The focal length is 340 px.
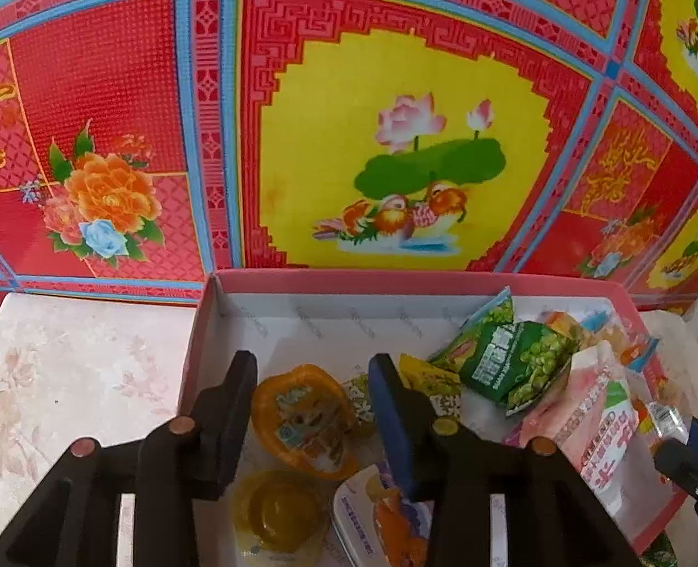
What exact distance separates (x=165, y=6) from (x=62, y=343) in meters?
0.16

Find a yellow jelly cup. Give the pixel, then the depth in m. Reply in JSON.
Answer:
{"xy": [280, 519], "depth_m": 0.094}

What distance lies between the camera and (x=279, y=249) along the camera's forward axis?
14.2 cm

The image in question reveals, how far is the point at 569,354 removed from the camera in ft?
0.49

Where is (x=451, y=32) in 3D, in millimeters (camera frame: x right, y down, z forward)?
(34, -75, 79)

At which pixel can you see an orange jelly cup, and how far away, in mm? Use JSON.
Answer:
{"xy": [304, 422], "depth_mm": 116}

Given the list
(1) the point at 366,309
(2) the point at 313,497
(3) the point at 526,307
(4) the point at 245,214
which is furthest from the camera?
(3) the point at 526,307

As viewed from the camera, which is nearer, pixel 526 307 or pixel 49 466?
pixel 49 466

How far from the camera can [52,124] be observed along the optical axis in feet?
0.24

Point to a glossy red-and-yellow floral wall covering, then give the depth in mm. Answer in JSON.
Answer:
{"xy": [379, 129], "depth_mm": 104}

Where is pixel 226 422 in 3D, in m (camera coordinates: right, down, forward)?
(-0.030, 0.036, 0.076)

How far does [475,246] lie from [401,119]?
78 mm

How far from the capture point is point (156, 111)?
0.09 metres

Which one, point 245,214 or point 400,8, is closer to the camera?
point 400,8

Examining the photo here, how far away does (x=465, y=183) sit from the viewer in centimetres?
12.6

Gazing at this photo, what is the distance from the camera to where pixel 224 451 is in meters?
0.07

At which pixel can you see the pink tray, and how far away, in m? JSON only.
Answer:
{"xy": [435, 277], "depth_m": 0.165}

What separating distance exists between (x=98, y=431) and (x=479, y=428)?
0.18 m

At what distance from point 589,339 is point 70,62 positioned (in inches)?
10.81

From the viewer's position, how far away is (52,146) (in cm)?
8.1

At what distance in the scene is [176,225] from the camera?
0.12 meters
